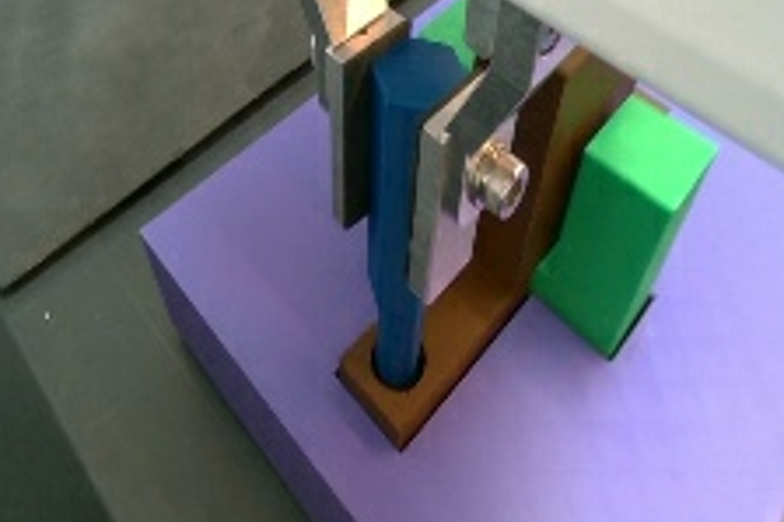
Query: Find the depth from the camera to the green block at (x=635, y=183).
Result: ~16.2 centimetres.
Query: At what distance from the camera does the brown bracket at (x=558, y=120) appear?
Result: ~15.4 centimetres.
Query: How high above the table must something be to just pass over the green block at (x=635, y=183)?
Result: ~10.9 centimetres.
